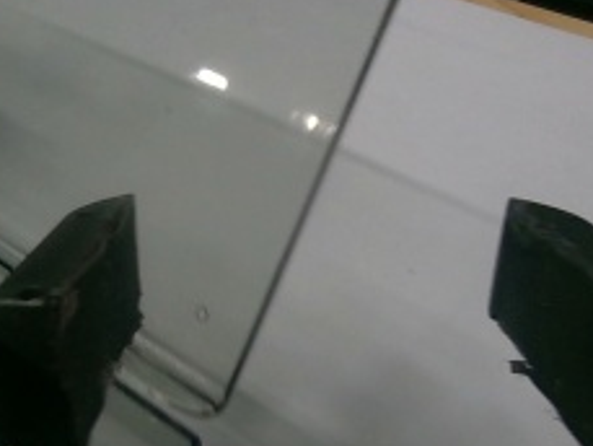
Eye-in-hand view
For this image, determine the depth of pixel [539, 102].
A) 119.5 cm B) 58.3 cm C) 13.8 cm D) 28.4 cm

D)

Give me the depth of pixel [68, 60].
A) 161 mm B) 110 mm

A)

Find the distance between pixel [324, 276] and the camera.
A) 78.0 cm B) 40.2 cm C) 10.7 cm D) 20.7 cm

D)

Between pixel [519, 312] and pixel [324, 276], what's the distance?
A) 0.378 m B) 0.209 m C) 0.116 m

C)

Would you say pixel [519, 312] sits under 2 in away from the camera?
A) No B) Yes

A)

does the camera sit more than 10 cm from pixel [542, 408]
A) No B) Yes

B)

